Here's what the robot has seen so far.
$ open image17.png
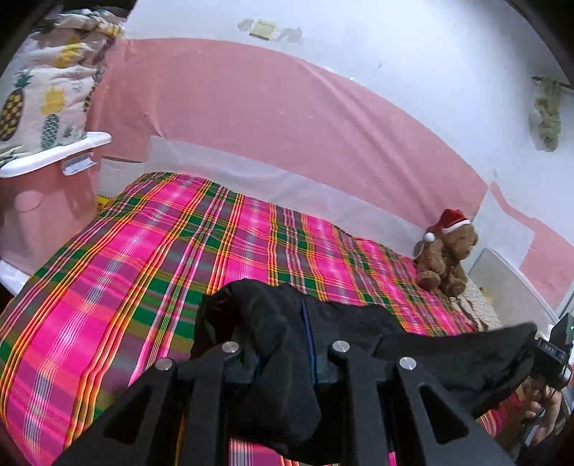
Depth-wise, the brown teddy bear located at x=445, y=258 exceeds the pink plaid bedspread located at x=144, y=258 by 49 cm.
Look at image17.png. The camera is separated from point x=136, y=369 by 21 cm.
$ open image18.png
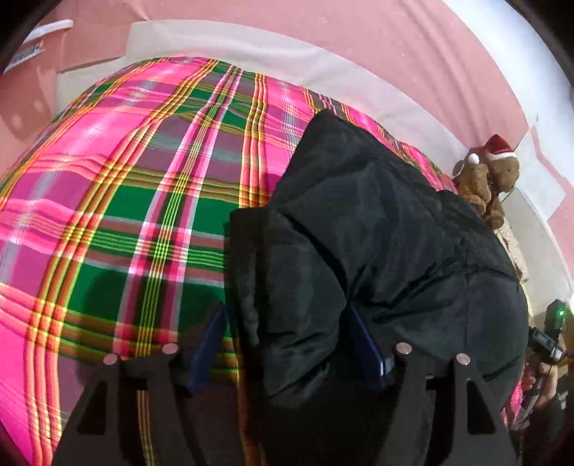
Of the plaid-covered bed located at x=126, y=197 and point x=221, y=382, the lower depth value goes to point x=221, y=382.
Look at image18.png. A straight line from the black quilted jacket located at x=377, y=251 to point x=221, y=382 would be 12 cm long.
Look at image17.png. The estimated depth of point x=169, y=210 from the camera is 56 cm.
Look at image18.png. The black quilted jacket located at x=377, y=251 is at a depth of 12 cm.
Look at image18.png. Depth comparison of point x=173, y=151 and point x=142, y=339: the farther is point x=173, y=151.
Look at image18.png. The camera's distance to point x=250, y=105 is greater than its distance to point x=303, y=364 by 22 cm.
